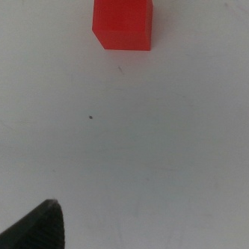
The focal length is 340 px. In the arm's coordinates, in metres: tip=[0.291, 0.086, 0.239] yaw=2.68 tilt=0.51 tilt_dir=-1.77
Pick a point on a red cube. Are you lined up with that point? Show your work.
Red cube: at (123, 24)
Going straight down, the gripper lands at: (185, 195)
Gap right in the picture ≈ -0.048 m
Gap up in the picture ≈ 0.145 m
Picture right, in the arm's axes = (cos(yaw), sin(yaw)) = (cos(2.68), sin(2.68)) = (-0.895, 0.445)
Picture up, in the arm's axes = (-sin(yaw), cos(yaw)) = (-0.445, -0.895)
Move = gap right × picture right + gap up × picture up = -0.048 × (-0.895, 0.445) + 0.145 × (-0.445, -0.895) = (-0.022, -0.151) m
New position = tip + move = (0.291, 0.086) + (-0.022, -0.151) = (0.269, -0.065) m
Distance to move = √((-0.022)² + (-0.151)²) = 0.153 m
Lined up (within 0.02 m)? 0.153 ≥ 0.02, so no
